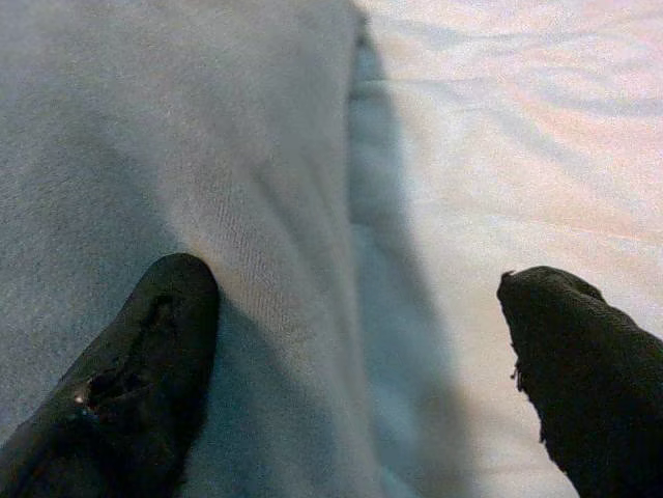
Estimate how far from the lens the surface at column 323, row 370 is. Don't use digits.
One hundred three millimetres
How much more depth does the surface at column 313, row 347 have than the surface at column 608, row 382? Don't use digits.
Thirty-five millimetres
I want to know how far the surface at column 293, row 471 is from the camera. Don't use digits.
Ninety-two millimetres
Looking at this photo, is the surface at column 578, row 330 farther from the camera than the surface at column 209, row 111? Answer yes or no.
No
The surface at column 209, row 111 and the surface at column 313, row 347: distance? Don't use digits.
Sixty-nine millimetres
